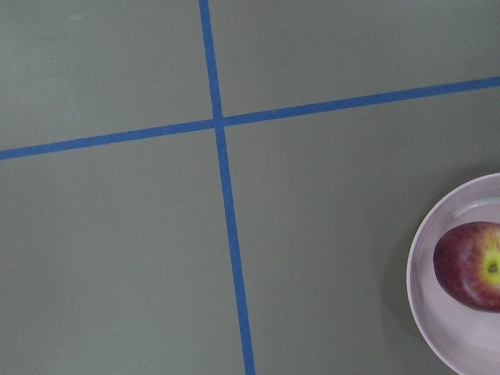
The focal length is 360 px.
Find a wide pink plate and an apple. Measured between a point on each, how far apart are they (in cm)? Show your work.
Wide pink plate: at (461, 333), depth ~ 34.9 cm
Apple: at (466, 259), depth ~ 29.5 cm
Gap in the image plane ~ 8.7 cm
Depth gap = 34.9 - 29.5 = 5.4 cm
Straight-line distance = sqrt(gap in the image plane**2 + depth gap**2) = sqrt(8.7**2 + 5.4**2) = 10.2 cm
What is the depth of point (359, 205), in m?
0.37
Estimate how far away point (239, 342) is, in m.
0.37
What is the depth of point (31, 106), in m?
0.40
